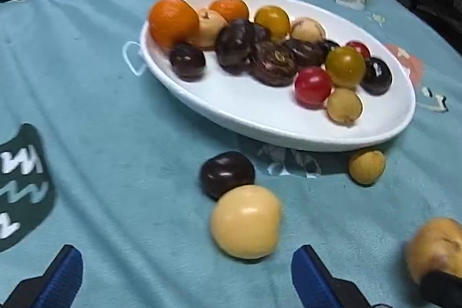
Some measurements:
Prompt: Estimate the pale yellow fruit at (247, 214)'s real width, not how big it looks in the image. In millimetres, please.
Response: 35 mm

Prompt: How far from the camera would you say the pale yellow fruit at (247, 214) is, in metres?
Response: 0.151 m

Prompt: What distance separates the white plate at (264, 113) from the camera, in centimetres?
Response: 23.5 cm

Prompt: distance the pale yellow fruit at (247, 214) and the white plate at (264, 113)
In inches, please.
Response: 4.3 in

